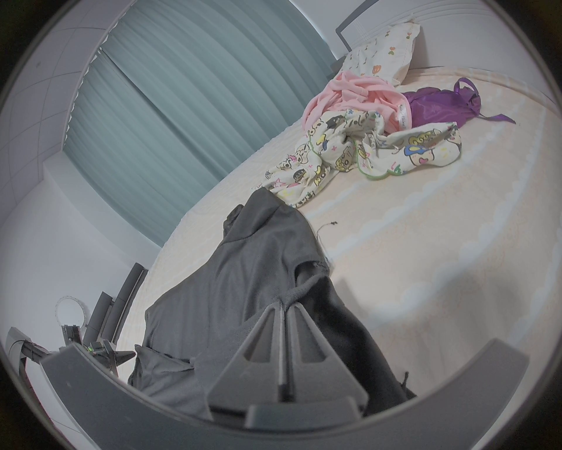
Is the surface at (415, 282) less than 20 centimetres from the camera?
yes
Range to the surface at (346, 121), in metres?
The camera is 0.186 metres from the surface at (346, 121).
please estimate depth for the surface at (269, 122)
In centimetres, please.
Estimated at 122.9 centimetres.
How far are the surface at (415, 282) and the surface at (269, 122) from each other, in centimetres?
152.2 centimetres or so.
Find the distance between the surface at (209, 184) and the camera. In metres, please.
I'd say 1.561 metres.
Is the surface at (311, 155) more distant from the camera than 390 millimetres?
no
